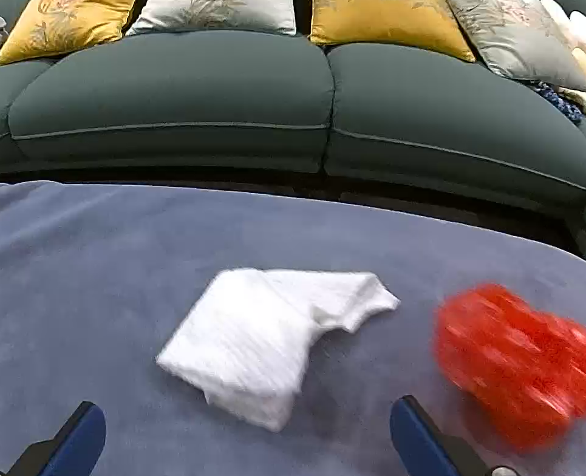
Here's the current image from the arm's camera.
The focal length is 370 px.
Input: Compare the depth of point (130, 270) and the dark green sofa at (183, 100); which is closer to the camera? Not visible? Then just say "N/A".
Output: Point (130, 270), I think.
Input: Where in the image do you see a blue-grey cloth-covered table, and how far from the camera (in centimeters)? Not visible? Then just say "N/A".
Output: (1, 326), 18.9cm
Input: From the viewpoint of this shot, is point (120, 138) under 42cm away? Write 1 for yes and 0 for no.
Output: 0
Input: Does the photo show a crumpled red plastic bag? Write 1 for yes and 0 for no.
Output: 1
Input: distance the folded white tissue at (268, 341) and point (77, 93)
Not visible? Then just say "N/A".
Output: roughly 73.2cm
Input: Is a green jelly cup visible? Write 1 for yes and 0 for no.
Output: 0
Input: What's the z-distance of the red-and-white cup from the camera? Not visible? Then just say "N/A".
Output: N/A
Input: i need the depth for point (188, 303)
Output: Maybe 22.2cm.
